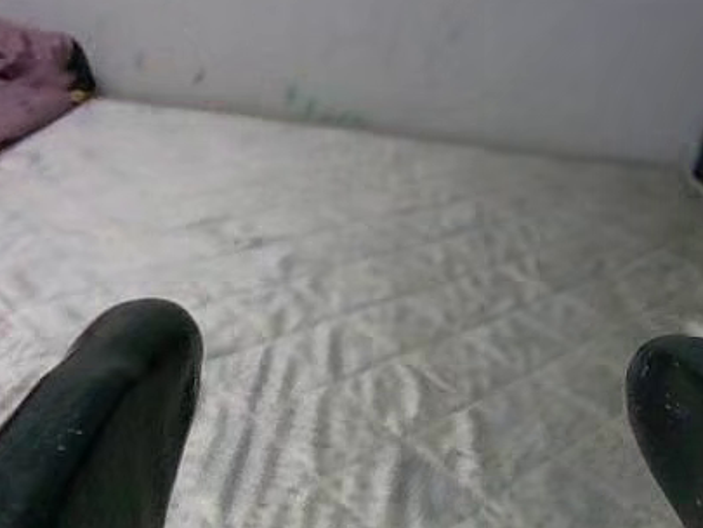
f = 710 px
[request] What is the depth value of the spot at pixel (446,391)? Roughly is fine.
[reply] 70 cm
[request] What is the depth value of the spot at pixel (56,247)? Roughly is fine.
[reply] 88 cm
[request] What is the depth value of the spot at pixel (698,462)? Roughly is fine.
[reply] 8 cm
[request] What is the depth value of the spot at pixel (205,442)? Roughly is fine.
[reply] 60 cm
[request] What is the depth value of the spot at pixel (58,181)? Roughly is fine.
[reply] 105 cm
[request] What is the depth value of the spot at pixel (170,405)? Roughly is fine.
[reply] 9 cm
